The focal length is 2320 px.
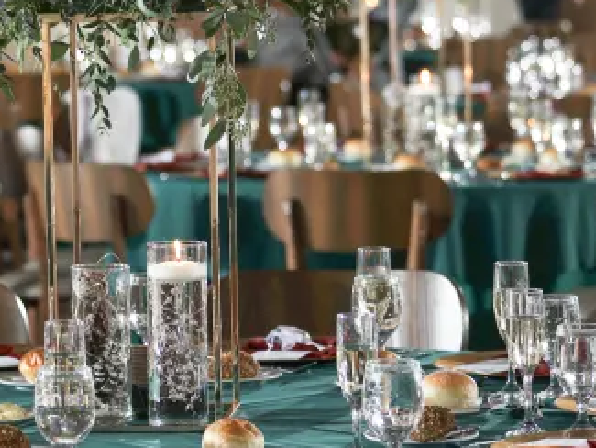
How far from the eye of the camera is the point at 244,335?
462 cm

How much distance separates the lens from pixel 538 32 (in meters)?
14.7

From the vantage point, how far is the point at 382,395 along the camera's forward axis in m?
3.04

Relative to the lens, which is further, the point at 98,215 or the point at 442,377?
the point at 98,215

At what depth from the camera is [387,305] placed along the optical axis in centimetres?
366

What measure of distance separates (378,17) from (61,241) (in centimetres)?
769

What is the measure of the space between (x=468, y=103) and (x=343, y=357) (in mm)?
5032

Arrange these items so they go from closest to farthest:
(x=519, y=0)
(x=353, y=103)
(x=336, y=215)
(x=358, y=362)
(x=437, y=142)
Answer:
(x=358, y=362) < (x=336, y=215) < (x=437, y=142) < (x=353, y=103) < (x=519, y=0)

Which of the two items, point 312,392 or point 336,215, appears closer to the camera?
point 312,392

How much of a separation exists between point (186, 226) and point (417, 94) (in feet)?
3.85

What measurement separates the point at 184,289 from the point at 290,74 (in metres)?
9.03

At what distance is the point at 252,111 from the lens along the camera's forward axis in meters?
8.07

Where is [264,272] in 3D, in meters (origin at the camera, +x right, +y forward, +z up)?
(-0.07, 4.66, -0.10)

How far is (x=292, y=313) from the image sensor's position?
15.2ft

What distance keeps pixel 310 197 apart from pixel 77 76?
8.68 ft

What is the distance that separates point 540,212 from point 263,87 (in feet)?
15.8

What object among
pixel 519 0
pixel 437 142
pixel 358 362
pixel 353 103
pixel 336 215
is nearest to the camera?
pixel 358 362

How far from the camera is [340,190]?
6.40 meters

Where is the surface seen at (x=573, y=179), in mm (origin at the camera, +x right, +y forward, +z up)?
(835, 7120, 137)

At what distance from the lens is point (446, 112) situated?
823cm

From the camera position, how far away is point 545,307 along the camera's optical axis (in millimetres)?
3609

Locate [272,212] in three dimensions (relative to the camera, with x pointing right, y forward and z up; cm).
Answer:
(-7, 654, 3)

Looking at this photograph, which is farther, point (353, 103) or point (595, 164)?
point (353, 103)
